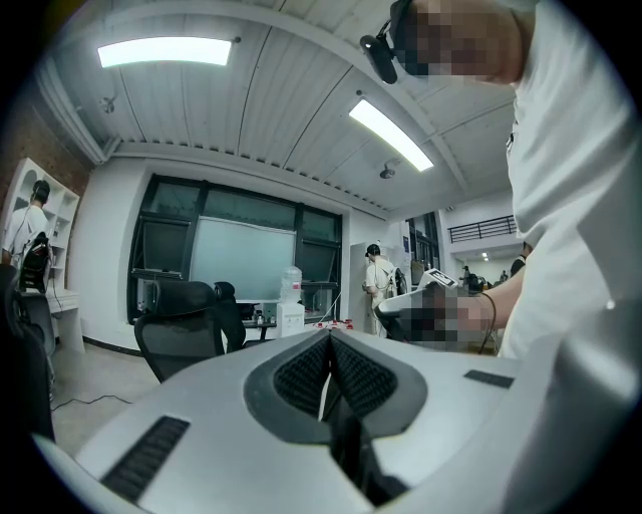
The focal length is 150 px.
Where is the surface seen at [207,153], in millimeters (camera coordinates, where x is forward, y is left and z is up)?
(1618, 1692, 1497)

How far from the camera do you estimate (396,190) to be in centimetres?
263.6

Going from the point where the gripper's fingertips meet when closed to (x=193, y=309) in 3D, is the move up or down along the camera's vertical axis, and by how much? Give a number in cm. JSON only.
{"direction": "down", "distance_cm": 21.6}

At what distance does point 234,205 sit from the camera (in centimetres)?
228.9

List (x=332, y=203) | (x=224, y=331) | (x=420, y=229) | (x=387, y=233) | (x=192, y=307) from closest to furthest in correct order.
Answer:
(x=192, y=307), (x=224, y=331), (x=332, y=203), (x=387, y=233), (x=420, y=229)

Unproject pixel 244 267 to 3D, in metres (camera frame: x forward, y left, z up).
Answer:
(2.229, 1.259, -0.178)

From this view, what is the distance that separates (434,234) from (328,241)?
6.17 m

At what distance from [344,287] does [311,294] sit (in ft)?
2.18

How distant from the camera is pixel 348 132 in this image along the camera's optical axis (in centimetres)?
149.7

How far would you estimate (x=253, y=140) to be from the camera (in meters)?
1.60

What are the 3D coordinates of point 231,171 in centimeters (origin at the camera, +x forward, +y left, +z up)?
(188.6, 138.6, 127.3)

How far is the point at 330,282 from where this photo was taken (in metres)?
3.03

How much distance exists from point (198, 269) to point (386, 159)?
10.442 ft

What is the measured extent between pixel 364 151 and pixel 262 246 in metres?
2.11

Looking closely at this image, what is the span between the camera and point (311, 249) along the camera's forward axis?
288.0 cm

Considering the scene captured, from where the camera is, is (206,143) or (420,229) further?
(420,229)

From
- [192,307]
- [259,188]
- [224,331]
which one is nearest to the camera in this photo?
[192,307]

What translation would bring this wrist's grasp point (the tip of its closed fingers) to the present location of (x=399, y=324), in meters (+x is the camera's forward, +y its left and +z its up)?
(0.116, -0.118, -0.061)

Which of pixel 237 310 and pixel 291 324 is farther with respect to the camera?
pixel 291 324

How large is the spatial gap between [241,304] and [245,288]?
15.80 inches

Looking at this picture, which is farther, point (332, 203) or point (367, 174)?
point (332, 203)

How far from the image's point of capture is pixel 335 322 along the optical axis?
2380mm

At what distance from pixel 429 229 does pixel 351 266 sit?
5.54 m

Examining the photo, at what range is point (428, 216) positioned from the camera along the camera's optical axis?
6.20 meters

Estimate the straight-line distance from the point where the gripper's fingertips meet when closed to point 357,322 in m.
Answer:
2.68

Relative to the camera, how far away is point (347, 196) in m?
2.91

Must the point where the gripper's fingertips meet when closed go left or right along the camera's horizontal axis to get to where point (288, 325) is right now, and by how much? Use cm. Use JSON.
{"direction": "left", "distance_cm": 45.6}
